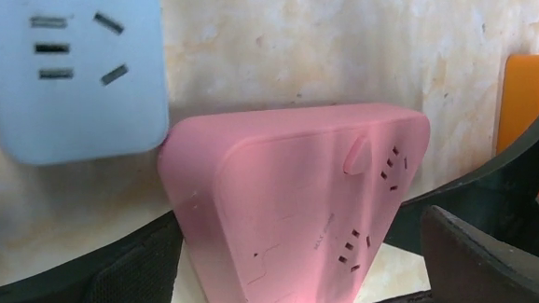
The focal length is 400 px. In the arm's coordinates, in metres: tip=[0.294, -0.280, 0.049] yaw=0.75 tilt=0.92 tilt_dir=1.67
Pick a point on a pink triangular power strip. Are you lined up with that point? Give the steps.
Pink triangular power strip: pixel (287, 180)
Going straight down, the gripper lands at: (304, 216)
Gap right in the picture ≈ -0.013 m
Gap up in the picture ≈ 0.017 m
Picture right, in the arm's axes = (cos(yaw), sin(yaw)) = (cos(0.75), sin(0.75)) = (0.732, 0.682)
Picture up, in the arm's axes = (-sin(yaw), cos(yaw)) = (-0.682, 0.732)
Move = gap right × picture right + gap up × picture up = -0.013 × (0.732, 0.682) + 0.017 × (-0.682, 0.732) = (-0.021, 0.004) m
New position = tip + move = (0.294, -0.280) + (-0.021, 0.004) = (0.273, -0.276) m
Length of the move = √((-0.021)² + 0.004²) = 0.021 m
Lined up (within 0.02 m)? 0.021 ≥ 0.02, so no
